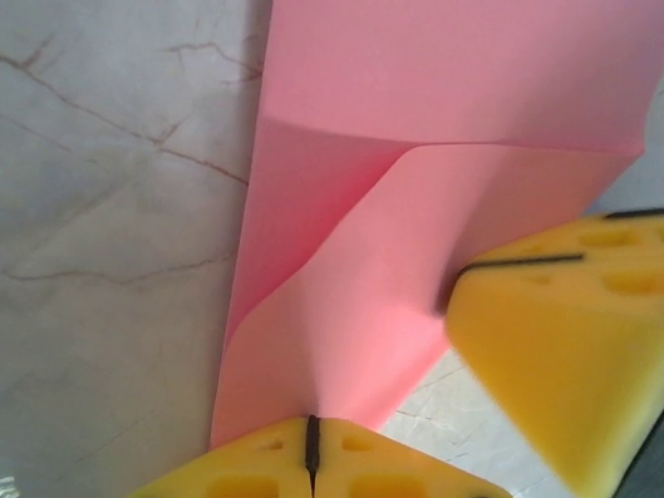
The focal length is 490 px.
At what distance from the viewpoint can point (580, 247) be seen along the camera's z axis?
0.313 feet

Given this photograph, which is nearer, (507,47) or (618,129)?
(507,47)

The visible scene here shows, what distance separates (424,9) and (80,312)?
0.060 meters

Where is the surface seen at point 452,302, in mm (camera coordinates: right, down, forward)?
(23, 10, 95)

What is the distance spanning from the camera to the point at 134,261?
0.059 m

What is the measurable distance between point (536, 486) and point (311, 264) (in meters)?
0.164

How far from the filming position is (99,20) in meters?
0.047

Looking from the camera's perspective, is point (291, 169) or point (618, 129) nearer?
point (291, 169)

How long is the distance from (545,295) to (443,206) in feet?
0.072

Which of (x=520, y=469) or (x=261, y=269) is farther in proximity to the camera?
(x=520, y=469)

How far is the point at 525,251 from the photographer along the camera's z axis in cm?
9.8

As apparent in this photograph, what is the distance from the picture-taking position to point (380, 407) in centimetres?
10.2

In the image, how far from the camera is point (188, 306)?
0.066m

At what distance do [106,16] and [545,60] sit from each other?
0.072 m

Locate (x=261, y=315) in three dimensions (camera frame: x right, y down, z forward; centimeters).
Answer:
(-1.1, 1.0, 7.4)

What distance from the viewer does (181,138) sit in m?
0.057

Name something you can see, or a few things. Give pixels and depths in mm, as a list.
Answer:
- creased pink paper sheet (466, 58): 77 mm

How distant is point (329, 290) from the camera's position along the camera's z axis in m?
0.079
